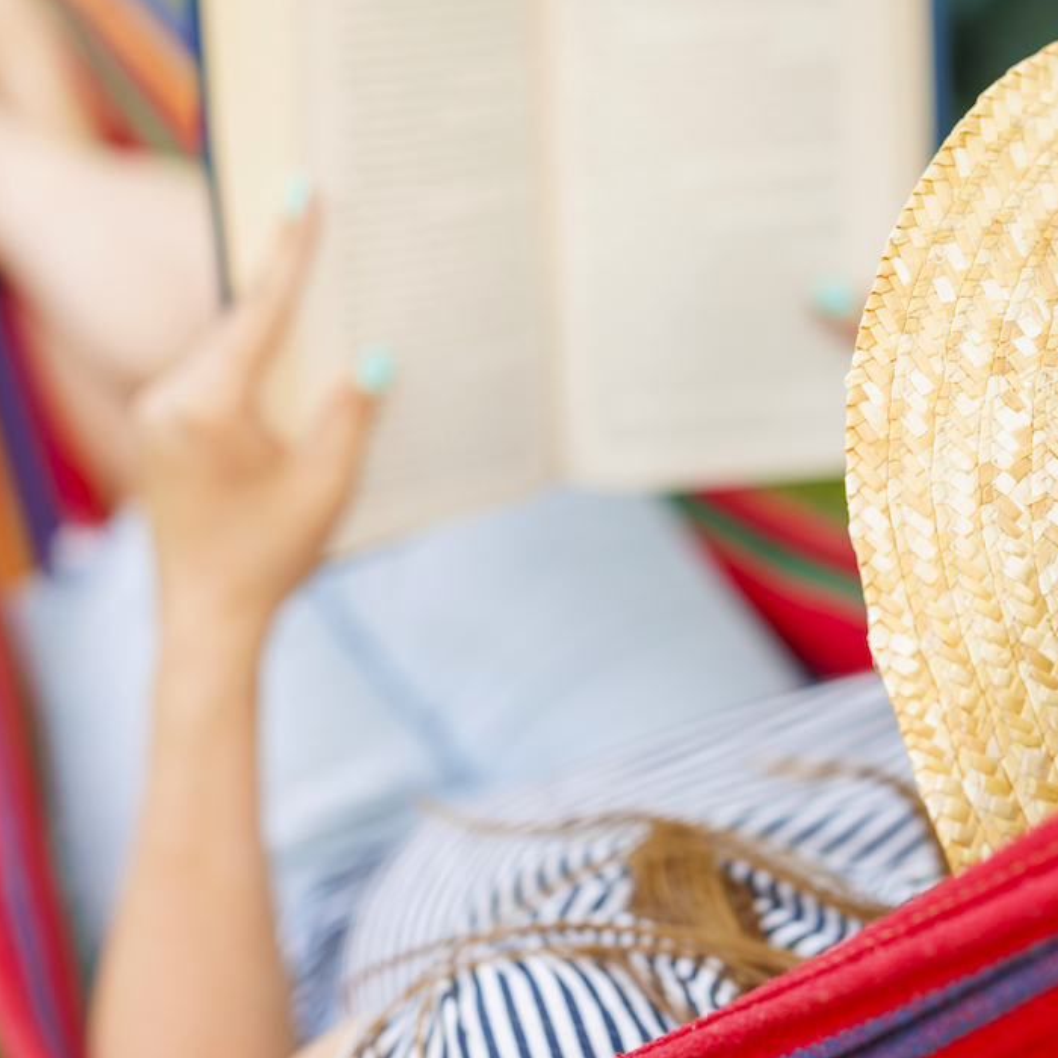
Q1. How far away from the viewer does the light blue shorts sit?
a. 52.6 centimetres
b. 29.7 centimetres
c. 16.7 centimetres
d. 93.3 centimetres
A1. d

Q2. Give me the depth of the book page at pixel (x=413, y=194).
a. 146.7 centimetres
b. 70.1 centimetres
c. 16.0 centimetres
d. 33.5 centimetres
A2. b

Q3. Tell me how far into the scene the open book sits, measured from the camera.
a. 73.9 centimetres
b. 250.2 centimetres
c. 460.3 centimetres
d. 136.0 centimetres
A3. a

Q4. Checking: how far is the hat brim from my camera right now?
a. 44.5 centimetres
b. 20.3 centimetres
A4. a

